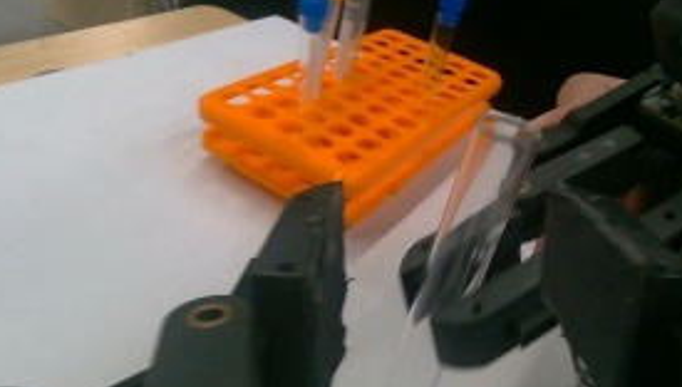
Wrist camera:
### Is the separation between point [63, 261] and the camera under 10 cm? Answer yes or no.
no

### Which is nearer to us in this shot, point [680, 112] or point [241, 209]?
point [680, 112]

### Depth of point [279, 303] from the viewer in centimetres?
roughly 7.3 cm

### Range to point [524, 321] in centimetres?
roughly 13.2 cm

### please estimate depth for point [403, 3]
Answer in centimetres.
roughly 119.6 cm

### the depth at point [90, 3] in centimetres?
roughly 191.6 cm

